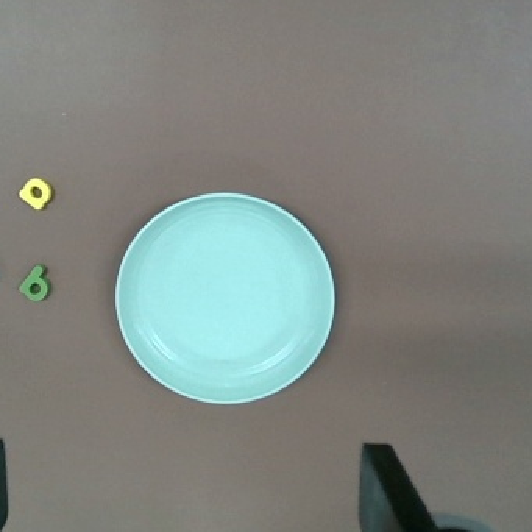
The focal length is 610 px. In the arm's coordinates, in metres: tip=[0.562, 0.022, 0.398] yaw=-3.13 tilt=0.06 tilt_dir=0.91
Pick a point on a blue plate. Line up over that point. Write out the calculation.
Blue plate: at (226, 289)
Spot straight below the gripper: (228, 231)
Error right in the picture: about -0.003 m
Error up in the picture: about -0.056 m
Picture right, in the arm's axes = (cos(yaw), sin(yaw)) = (cos(-3.13), sin(-3.13)) = (-1.000, -0.012)
Picture up, in the arm's axes = (-sin(yaw), cos(yaw)) = (0.012, -1.000)
Move = error right * picture right + error up * picture up = -0.003 * (-1.000, -0.012) + (-0.056) * (0.012, -1.000) = (0.002, 0.056) m
Goal = tip + move = (0.562, 0.022) + (0.002, 0.056) = (0.564, 0.078) m
Distance to move = sqrt(0.002^2 + 0.056^2) = 0.056 m
Lined up before the move (within 0.02 m)? 0.056 >= 0.02, so no
